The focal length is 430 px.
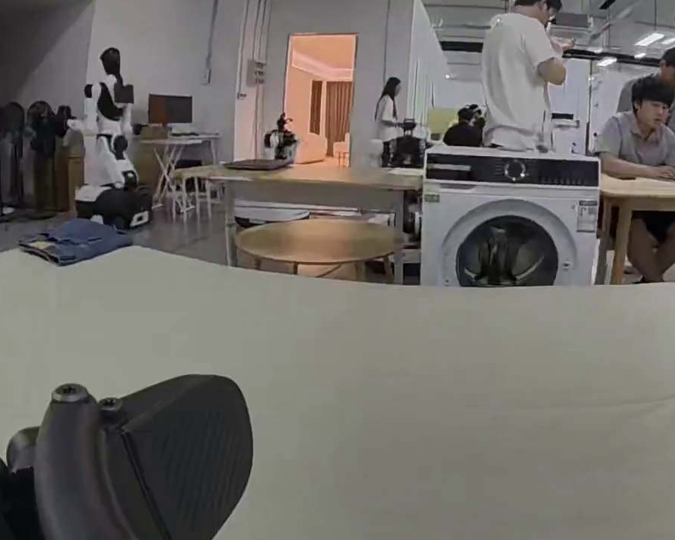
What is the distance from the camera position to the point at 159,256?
3.657 feet

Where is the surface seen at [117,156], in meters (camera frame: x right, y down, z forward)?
(-2.030, -0.860, 3.560)

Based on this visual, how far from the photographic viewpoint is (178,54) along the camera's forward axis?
17.777ft

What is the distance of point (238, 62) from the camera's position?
5.644m

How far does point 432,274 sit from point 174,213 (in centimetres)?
352.9

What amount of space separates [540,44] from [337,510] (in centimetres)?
187.6

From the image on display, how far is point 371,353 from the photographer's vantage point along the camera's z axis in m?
0.650

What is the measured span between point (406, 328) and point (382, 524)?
0.420 meters

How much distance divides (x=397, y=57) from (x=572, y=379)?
6.096m

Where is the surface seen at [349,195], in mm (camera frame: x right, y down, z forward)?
(41, -263, 1529)

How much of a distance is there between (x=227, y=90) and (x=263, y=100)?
2.568 feet

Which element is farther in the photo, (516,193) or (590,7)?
(590,7)

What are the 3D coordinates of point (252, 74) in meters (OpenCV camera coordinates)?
(-1.419, -2.785, 6.029)

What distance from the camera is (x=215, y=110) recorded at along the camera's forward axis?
590.6cm

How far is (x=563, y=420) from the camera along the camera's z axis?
0.437 m

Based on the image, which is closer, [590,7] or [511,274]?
[511,274]

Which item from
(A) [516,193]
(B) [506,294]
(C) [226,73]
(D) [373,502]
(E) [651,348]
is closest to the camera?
(D) [373,502]

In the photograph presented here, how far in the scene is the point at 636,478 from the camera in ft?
1.059

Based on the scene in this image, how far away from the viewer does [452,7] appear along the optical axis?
281.90 inches

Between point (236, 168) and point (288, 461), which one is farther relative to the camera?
point (236, 168)

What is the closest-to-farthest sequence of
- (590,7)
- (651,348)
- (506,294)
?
(651,348), (506,294), (590,7)

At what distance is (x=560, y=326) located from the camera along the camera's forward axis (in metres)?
0.680

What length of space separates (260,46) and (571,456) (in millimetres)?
6804
